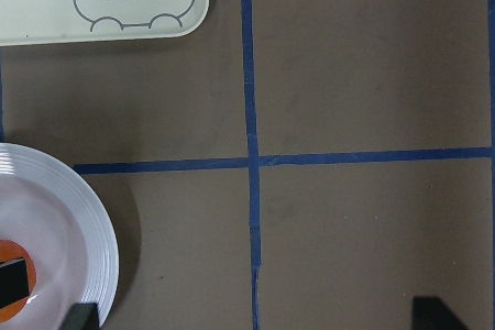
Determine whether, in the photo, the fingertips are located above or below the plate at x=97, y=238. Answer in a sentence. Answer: In the photo, the fingertips are below the plate at x=97, y=238.
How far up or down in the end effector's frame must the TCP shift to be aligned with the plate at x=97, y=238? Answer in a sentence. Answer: The TCP, moving up or down in the gripper frame to center on the plate at x=97, y=238, needs to go 7.8 cm down.
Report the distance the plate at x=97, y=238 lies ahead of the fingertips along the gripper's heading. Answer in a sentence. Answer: Ignoring sideways offset, the plate at x=97, y=238 is ahead of the fingertips along the tool axis by 30.1 cm.
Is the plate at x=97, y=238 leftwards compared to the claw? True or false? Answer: True.
